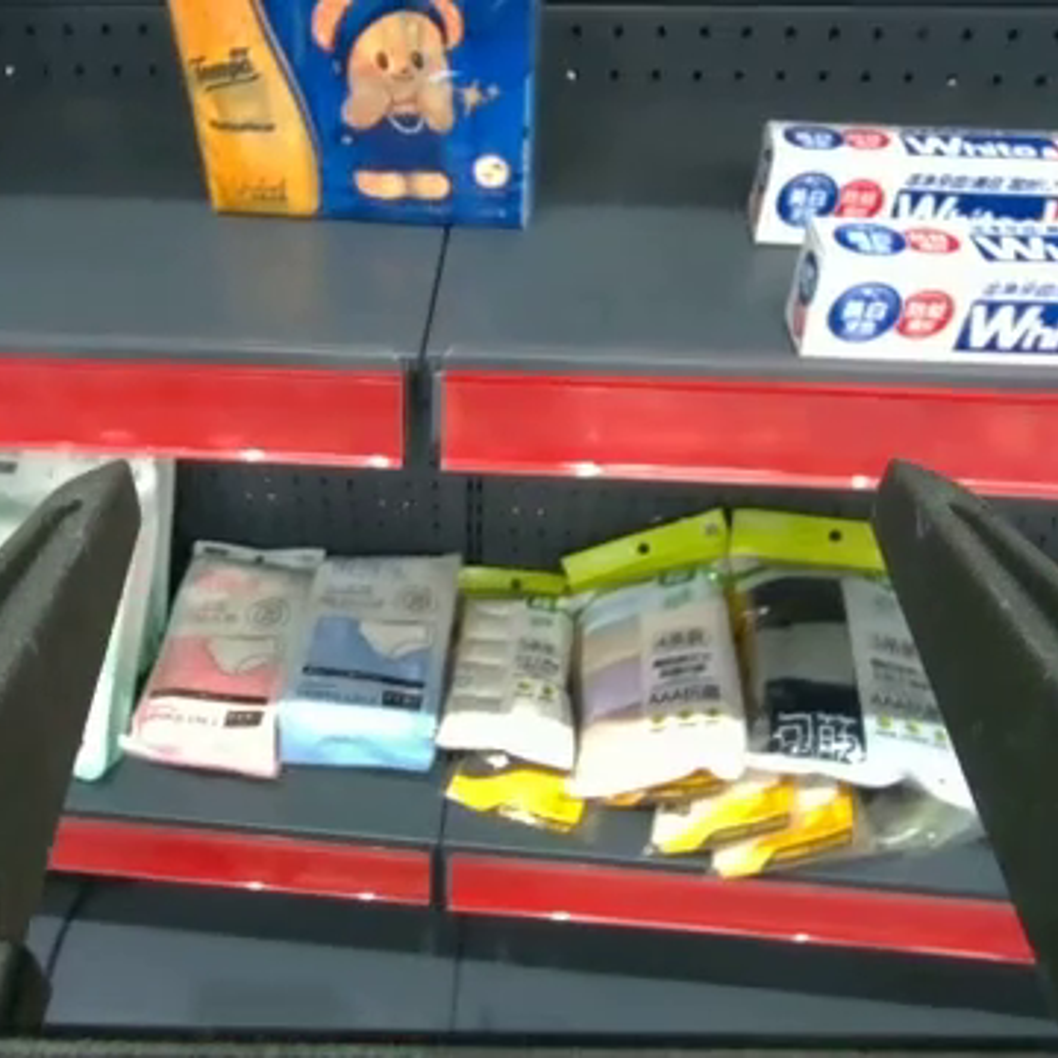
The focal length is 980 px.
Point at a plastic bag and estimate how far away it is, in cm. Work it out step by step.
Position in the image: (360, 700)
Endpoints: (300, 649), (445, 670)
Apparent span = sqrt((445 - 300)^2 + (670 - 649)^2) = 147 px
Actual span ≈ 11.2 cm
Distance = focal length * actual span / apparent span = 980 * 11.2 / 147 = 74.7 cm
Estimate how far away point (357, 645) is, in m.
0.744
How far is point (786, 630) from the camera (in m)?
0.680
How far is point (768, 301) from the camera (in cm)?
40.3
